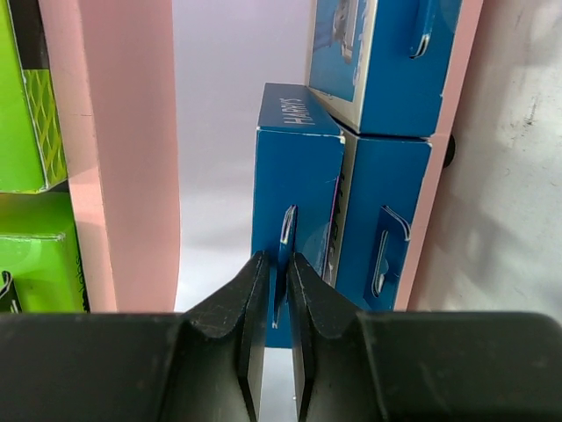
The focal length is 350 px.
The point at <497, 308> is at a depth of 14.6 cm.
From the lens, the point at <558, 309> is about 11.8 cm away.
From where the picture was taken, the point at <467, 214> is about 16.9 cm away.
